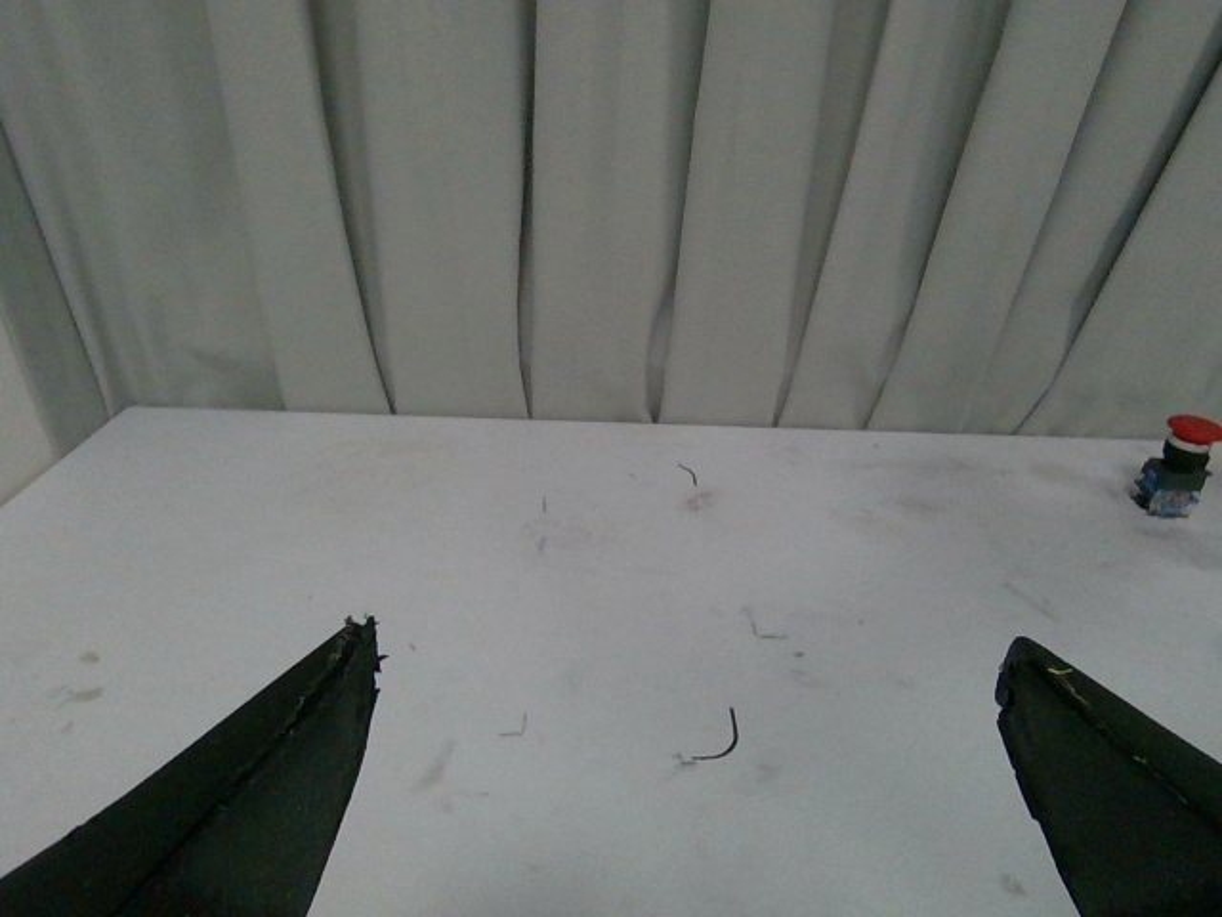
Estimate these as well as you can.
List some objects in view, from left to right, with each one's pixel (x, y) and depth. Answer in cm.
1. gray curtain: [896, 214], 58.2 cm
2. red emergency stop button: [1196, 430], 57.5 cm

